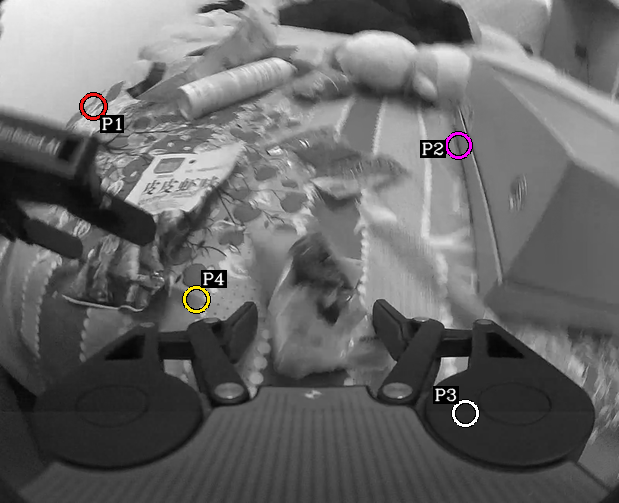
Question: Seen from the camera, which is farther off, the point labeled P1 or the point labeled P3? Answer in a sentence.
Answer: The point labeled P1 lies farther out.

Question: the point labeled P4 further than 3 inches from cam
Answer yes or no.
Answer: yes

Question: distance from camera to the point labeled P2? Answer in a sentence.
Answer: It's about 12.3 inches away.

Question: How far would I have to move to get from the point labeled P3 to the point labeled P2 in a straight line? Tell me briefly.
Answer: 13.5 inches

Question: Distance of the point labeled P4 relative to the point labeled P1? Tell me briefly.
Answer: 25.2 inches or so.

